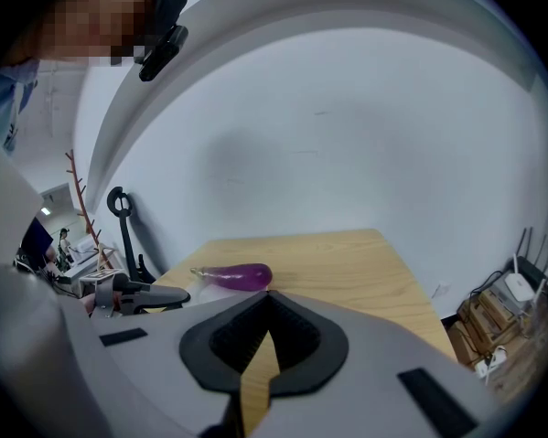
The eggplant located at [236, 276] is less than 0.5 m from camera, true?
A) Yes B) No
A)
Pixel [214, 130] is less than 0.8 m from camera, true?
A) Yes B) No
A)
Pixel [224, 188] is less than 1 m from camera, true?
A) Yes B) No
A)
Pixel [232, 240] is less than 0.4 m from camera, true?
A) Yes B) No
B)
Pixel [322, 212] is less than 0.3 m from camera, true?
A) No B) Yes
A)
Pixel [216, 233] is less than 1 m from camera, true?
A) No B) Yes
B)
